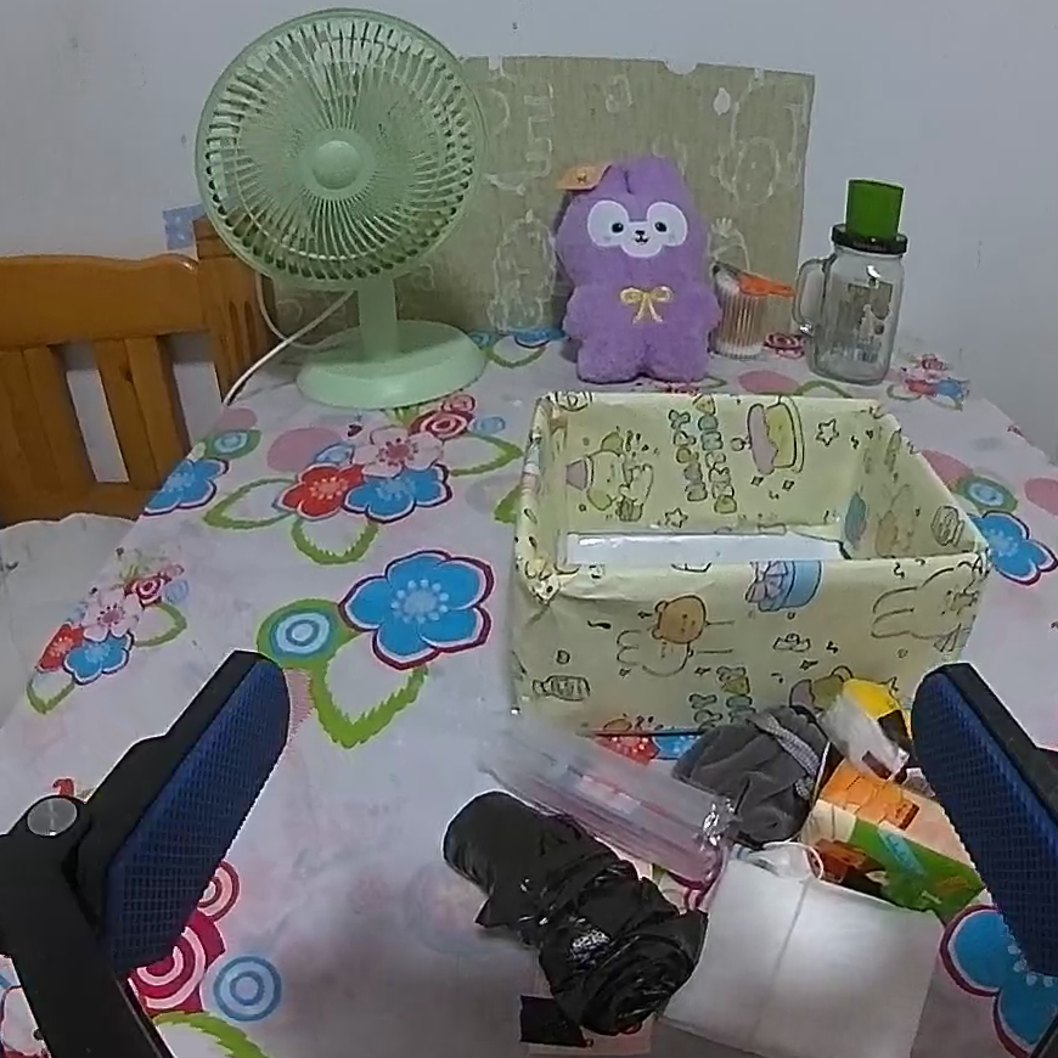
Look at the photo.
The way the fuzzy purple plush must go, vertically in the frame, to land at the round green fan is up.
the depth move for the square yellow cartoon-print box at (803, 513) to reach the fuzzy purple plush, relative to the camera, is farther
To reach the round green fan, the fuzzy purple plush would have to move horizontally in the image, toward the left.
